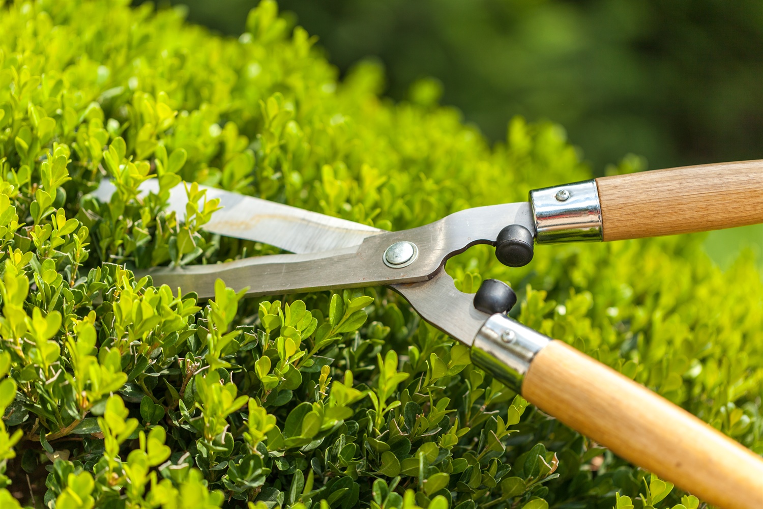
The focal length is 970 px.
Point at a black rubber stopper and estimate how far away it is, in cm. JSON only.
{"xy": [494, 297], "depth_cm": 58.3}
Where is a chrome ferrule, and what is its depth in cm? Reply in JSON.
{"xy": [506, 349], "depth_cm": 55.8}
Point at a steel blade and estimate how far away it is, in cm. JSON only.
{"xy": [354, 257], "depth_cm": 63.5}
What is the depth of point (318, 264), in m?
0.633
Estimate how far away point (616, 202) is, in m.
0.618
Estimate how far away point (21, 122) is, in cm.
66.5
